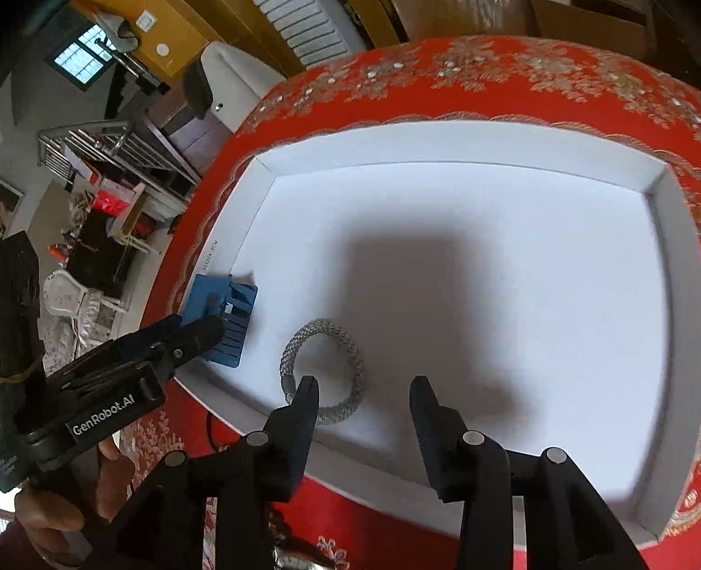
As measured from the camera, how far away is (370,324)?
0.515 ft

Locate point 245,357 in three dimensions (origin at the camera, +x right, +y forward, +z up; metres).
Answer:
(-0.076, 0.190, -0.050)

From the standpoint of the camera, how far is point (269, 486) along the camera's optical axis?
58mm

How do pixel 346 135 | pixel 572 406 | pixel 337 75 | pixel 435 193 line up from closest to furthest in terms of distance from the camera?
pixel 572 406 < pixel 435 193 < pixel 346 135 < pixel 337 75

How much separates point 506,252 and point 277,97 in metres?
0.456

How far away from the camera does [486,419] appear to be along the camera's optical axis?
11.1 cm

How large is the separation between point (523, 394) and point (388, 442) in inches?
2.80

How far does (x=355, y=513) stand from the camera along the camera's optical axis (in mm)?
119

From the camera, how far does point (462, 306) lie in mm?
138

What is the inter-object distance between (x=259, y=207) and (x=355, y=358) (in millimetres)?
179

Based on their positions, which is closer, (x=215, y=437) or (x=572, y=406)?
(x=572, y=406)

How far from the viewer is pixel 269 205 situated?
0.250 meters

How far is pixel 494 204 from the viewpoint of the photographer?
153 mm

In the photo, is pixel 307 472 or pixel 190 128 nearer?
pixel 307 472

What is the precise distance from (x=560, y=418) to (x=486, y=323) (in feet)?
0.203

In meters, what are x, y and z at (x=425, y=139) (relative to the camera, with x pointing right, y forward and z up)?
(0.050, 0.173, 0.101)

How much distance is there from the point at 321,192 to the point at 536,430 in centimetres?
21.9

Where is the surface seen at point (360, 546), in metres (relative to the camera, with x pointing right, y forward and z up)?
(0.004, 0.108, -0.144)

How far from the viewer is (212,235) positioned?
0.222 m

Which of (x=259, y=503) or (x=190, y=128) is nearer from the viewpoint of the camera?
(x=259, y=503)

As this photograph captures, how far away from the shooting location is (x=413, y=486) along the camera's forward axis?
0.356ft

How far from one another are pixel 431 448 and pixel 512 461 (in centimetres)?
2.5

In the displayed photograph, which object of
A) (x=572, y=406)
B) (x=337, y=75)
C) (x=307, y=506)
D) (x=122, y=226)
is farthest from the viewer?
(x=122, y=226)
